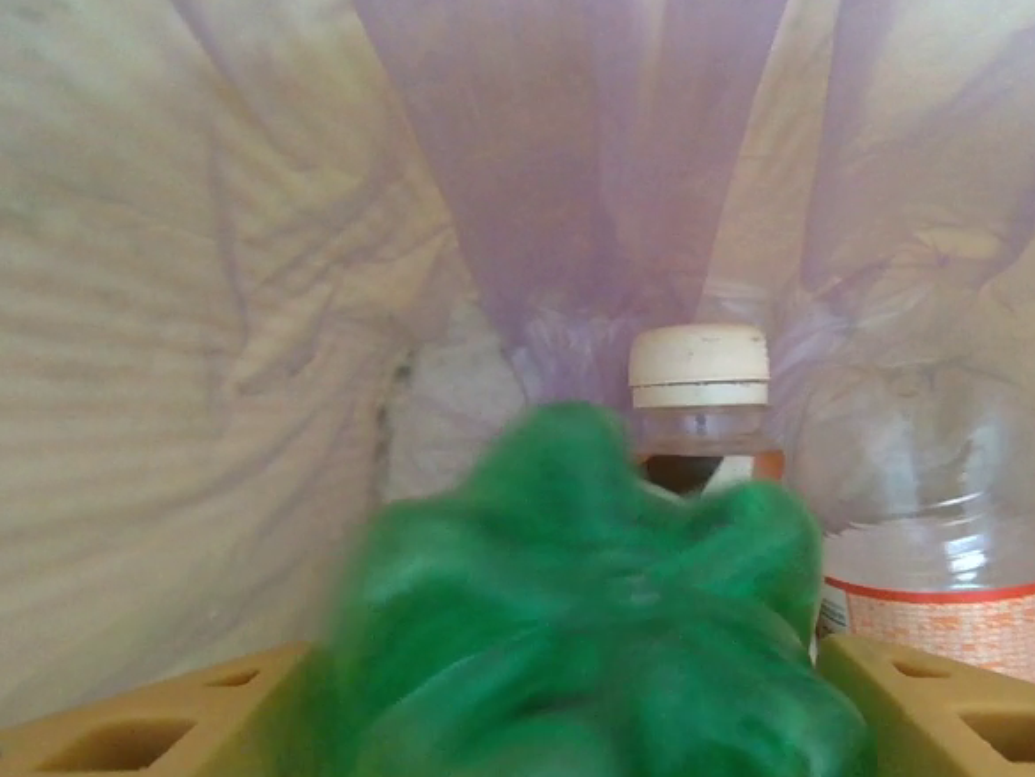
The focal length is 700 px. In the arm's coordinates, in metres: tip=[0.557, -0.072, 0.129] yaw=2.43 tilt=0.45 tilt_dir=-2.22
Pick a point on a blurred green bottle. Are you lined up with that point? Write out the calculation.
Blurred green bottle: pixel (584, 662)
Spot straight below the gripper: (572, 674)
Error right in the image ≈ 0.002 m
Error up in the image ≈ 0.010 m
Image right, in the arm's axes = (cos(yaw), sin(yaw)) = (cos(2.43), sin(2.43)) = (-0.757, 0.653)
Image up, in the arm's axes = (-sin(yaw), cos(yaw)) = (-0.653, -0.757)
Move = error right × image right + error up × image up = 0.002 × (-0.757, 0.653) + 0.010 × (-0.653, -0.757) = (-0.008, -0.006) m
Goal = tip + move = (0.557, -0.072) + (-0.008, -0.006) = (0.549, -0.078) m
Distance to move = √((-0.008)² + (-0.006)²) = 0.010 m
Lined up (within 0.02 m)? 0.010 < 0.02, so yes
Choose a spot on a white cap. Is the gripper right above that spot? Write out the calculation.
White cap: pixel (701, 370)
Spot straight below the gripper: (572, 674)
Error right in the image ≈ 0.028 m
Error up in the image ≈ 0.044 m
Image right, in the arm's axes = (cos(yaw), sin(yaw)) = (cos(2.43), sin(2.43)) = (-0.757, 0.653)
Image up, in the arm's axes = (-sin(yaw), cos(yaw)) = (-0.653, -0.757)
Move = error right × image right + error up × image up = 0.028 × (-0.757, 0.653) + 0.044 × (-0.653, -0.757) = (-0.050, -0.015) m
Goal = tip + move = (0.557, -0.072) + (-0.050, -0.015) = (0.507, -0.087) m
Distance to move = √((-0.050)² + (-0.015)²) = 0.052 m
Lined up (within 0.02 m)? 0.052 ≥ 0.02, so no
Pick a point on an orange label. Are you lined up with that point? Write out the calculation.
Orange label: pixel (970, 634)
Spot straight below the gripper: (572, 674)
Error right in the image ≈ 0.077 m
Error up in the image ≈ -0.010 m, ignoring height (the point only appears above the landing spot because of the viewpoint)
Image right, in the arm's axes = (cos(yaw), sin(yaw)) = (cos(2.43), sin(2.43)) = (-0.757, 0.653)
Image up, in the arm's axes = (-sin(yaw), cos(yaw)) = (-0.653, -0.757)
Move = error right × image right + error up × image up = 0.077 × (-0.757, 0.653) + (-0.010) × (-0.653, -0.757) = (-0.052, 0.058) m
Goal = tip + move = (0.557, -0.072) + (-0.052, 0.058) = (0.505, -0.014) m
Distance to move = √((-0.052)² + 0.058²) = 0.078 m
Lined up (within 0.02 m)? 0.078 ≥ 0.02, so no
